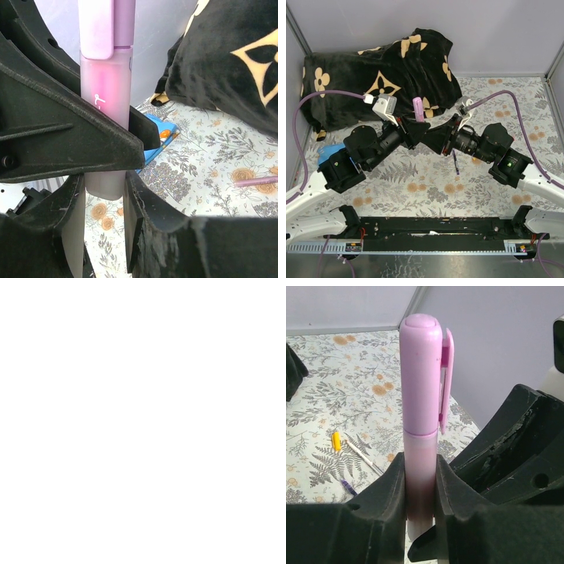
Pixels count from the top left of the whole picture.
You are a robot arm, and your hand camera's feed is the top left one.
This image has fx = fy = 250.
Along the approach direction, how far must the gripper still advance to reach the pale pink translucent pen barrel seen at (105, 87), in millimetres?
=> 6 millimetres
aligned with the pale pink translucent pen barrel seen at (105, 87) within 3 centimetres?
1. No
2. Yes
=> 1.
